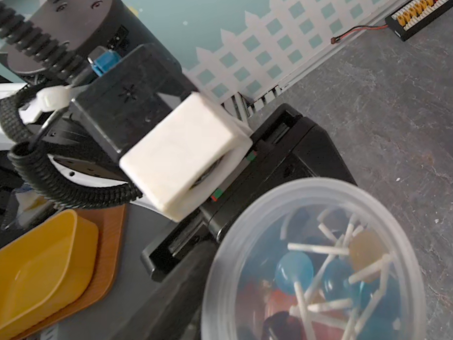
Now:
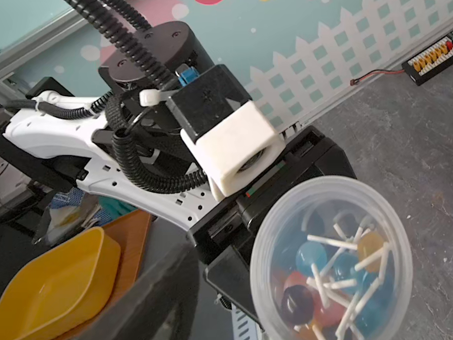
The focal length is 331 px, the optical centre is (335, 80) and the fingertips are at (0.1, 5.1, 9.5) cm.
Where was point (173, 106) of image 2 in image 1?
[80, 113]
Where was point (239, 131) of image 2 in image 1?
[182, 139]
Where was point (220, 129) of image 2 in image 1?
[154, 139]
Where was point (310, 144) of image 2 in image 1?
[286, 127]
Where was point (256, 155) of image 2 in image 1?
[213, 165]
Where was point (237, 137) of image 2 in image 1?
[180, 148]
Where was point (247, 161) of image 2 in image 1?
[202, 174]
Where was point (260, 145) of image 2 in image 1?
[215, 153]
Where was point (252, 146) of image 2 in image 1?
[204, 158]
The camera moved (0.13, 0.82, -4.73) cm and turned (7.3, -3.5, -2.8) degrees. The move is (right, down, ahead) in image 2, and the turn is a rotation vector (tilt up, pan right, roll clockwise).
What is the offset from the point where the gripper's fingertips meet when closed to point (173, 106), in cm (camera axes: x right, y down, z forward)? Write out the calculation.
Match in image 1: (80, 113)
Lens distortion: small
Corrected for the turn = (80, 113) rotated by (-7.3, 3.5, 2.8) degrees = (104, 142)
Disparity in x = 104 − 173 = -69 px
Pixels from centre = 104 − 335 = -231 px
Depth = (focal length × move right − pixels from centre × move ahead) ÷ disparity = (331 × 0.13 − (-231) × (-4.73)) ÷ (-69) = (43.03 − 1092.63) ÷ (-69) = -1049.6 ÷ (-69) = 15.2 cm
Right of the camera = (x − centre x) × depth ÷ focal length = (173 − 335) × 15.2 ÷ 331 = -7.4 cm
Down from the camera = (y − centre y) × depth ÷ focal length = (106 − 80) × 15.2 ÷ 331 = 1.2 cm
From the fingertips = (right, down, depth) − fingertips = (-7.4, 1.2, 15.2) − (0.1, 5.1, 9.5) = (-7.5, -3.9, 5.7) cm
Between the fingers? no
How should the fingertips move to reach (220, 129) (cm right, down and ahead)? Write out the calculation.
Match in image 1: (154, 139)
Lens distortion: small
Corrected for the turn = (154, 139) rotated by (-7.3, 3.5, 2.8) degrees = (171, 173)
Disparity in x = 171 − 220 = -49 px
Pixels from centre = 171 − 335 = -164 px
Depth = (focal length × move right − pixels from centre × move ahead) ÷ disparity = (331 × 0.13 − (-164) × (-4.73)) ÷ (-49) = (43.03 − 775.72) ÷ (-49) = -732.69 ÷ (-49) = 15.0 cm
Right of the camera = (x − centre x) × depth ÷ focal length = (220 − 335) × 15.0 ÷ 331 = -5.2 cm
Down from the camera = (y − centre y) × depth ÷ focal length = (129 − 80) × 15.0 ÷ 331 = 2.2 cm
From the fingertips = (right, down, depth) − fingertips = (-5.2, 2.2, 15.0) − (0.1, 5.1, 9.5) = (-5.3, -2.9, 5.5) cm
Between the fingers? no
